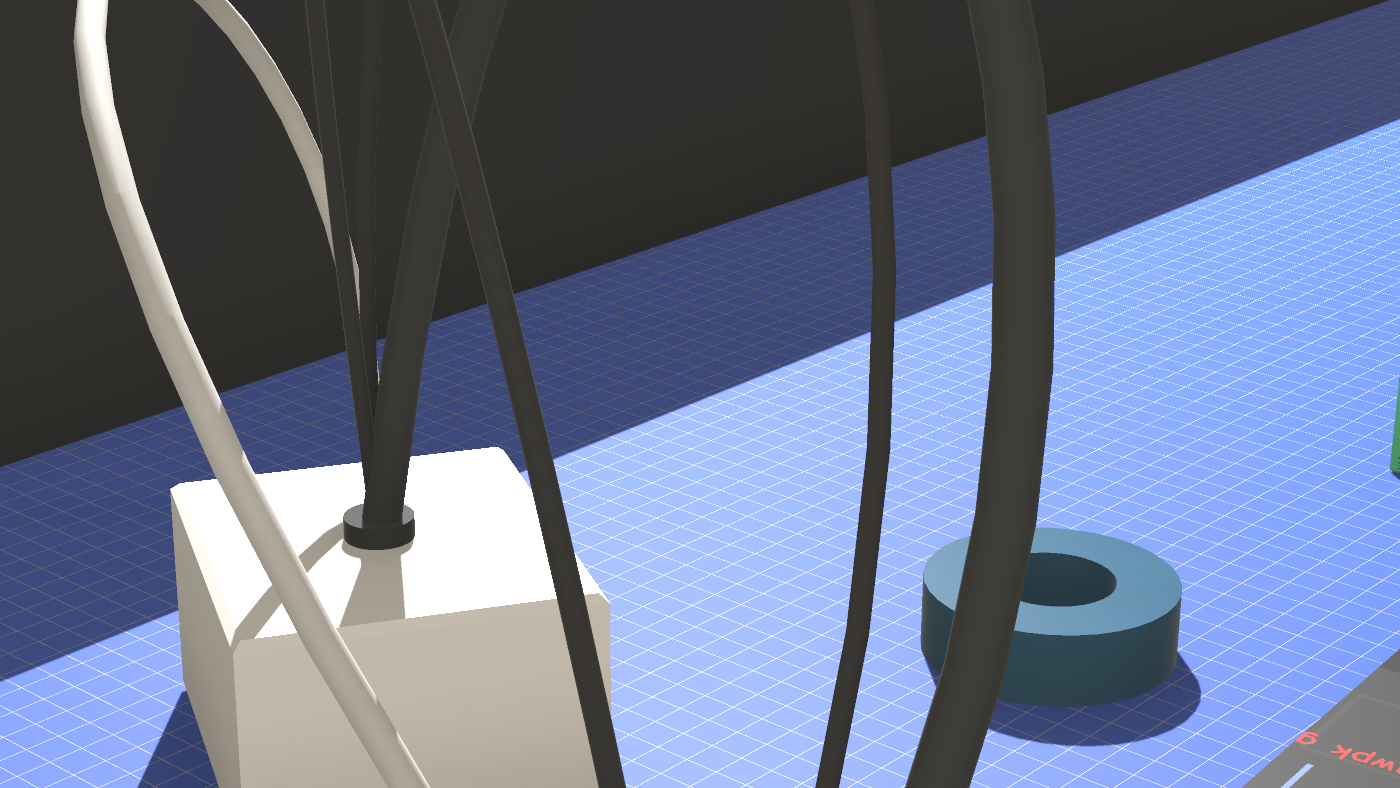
(1) Compare the depth of the point at 138,460 and the point at 1373,141. Which is farther?
A. the point at 138,460
B. the point at 1373,141
Solution: B
(2) Now determine: the point at 861,527 or the point at 52,231, which is farther from the camera?
A. the point at 861,527
B. the point at 52,231
Solution: B
(3) How far back from the lens is the point at 530,349?
A. 45.5cm
B. 172.1cm
C. 88.5cm
D. 23.4cm
Solution: C
(4) I need the actual distance from the point at 530,349 to the point at 1373,141, not the on-screen one.
A. 20.4cm
B. 42.2cm
Solution: B
(5) How far are the point at 522,618 and the point at 52,231 from each other?
A. 52.9cm
B. 29.8cm
C. 94.2cm
D. 167.6cm
Solution: B
(6) What is the depth value of the point at 522,618?
A. 57.8cm
B. 39.1cm
Solution: A
(7) camera to the point at 261,706 distance pls
A. 31.8cm
B. 56.5cm
Solution: B
(8) what's the real distance the point at 261,706 to the point at 861,527
A. 20.8cm
B. 38.3cm
Solution: A
